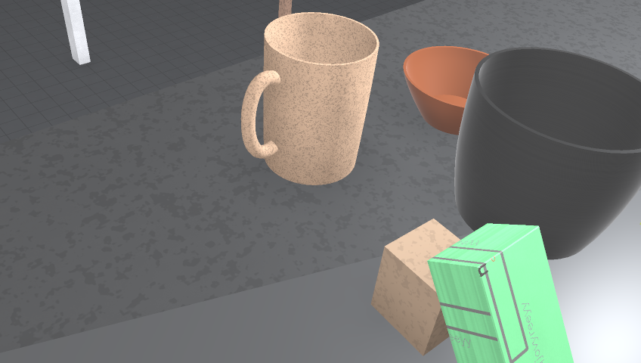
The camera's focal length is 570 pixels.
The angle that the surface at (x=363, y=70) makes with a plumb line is 1°.
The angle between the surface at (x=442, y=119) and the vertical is 32°.
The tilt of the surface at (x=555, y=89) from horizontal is 87°.
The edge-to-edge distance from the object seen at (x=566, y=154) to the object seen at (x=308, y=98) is 66 mm.
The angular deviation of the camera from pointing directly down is 50°.
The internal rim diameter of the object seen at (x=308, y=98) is 77 mm.
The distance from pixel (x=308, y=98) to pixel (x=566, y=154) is 165 mm.
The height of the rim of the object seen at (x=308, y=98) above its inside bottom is 99 mm.
